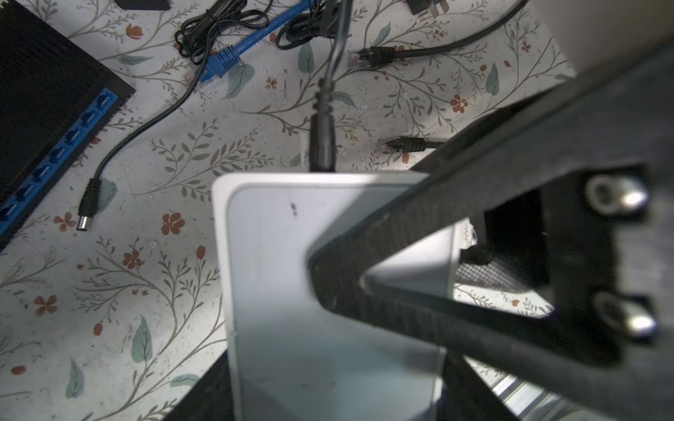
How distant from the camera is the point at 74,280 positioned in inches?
6.66

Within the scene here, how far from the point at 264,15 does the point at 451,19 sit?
186 millimetres

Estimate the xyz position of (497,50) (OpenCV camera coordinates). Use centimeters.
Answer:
(17.1, -16.0, 25.1)

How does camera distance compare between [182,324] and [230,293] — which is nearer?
[230,293]

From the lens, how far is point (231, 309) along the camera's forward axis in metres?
0.07

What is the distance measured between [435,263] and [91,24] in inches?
10.93

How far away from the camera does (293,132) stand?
0.671 ft

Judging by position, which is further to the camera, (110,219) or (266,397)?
(110,219)

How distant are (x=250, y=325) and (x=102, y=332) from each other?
18.4 cm

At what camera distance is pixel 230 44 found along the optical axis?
196mm

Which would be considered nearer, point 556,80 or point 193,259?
point 193,259

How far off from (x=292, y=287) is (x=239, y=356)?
2.7cm

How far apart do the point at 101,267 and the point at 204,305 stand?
0.250ft

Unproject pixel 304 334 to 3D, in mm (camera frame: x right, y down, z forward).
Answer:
(-10, 35, 72)

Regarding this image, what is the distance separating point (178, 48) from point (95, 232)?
145mm

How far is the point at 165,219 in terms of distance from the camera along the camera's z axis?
0.18 m

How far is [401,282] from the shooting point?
0.223ft

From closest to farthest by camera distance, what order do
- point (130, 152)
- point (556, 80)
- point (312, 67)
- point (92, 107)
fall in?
1. point (92, 107)
2. point (130, 152)
3. point (312, 67)
4. point (556, 80)

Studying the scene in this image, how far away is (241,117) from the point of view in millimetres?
196

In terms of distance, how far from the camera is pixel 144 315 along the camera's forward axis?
0.18 m

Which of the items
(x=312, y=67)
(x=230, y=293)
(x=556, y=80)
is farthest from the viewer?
(x=556, y=80)

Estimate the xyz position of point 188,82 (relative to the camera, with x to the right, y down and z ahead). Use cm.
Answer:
(-11.8, -9.6, 18.9)

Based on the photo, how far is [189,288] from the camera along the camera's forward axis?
184 mm
